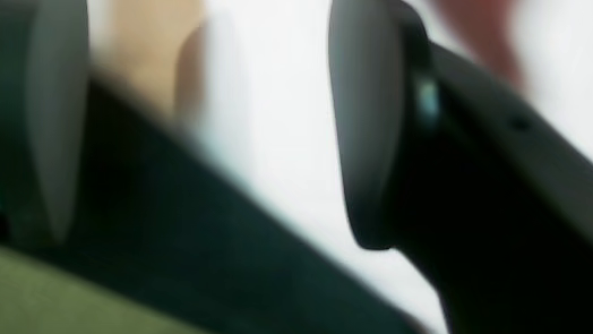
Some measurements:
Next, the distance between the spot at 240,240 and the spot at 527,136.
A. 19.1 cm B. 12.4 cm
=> B
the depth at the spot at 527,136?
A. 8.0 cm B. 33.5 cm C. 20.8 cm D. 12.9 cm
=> A
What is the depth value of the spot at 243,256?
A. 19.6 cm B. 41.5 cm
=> A
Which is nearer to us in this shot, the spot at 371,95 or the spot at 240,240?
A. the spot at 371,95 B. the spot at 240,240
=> A
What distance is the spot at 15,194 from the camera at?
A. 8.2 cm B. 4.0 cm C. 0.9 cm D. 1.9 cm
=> A
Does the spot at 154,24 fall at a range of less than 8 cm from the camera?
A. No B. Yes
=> A
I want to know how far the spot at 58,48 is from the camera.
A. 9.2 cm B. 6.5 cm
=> A
